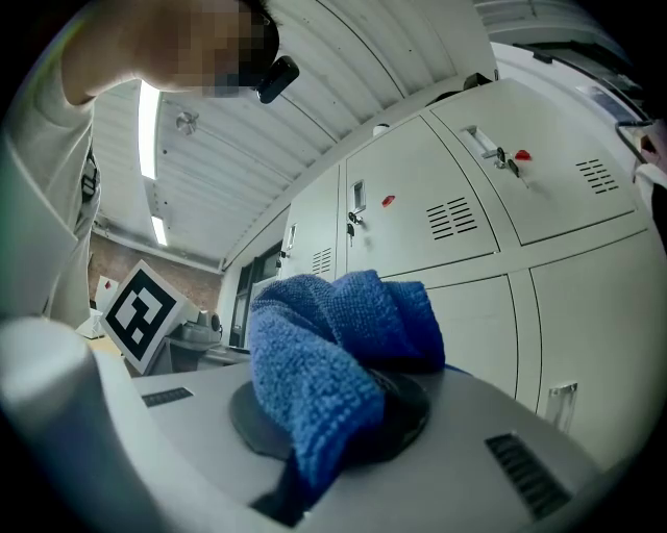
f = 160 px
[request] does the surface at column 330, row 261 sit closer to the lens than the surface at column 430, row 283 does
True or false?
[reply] false
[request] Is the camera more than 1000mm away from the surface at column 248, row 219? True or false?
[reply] true
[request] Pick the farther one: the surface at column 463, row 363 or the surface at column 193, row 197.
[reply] My answer is the surface at column 193, row 197.
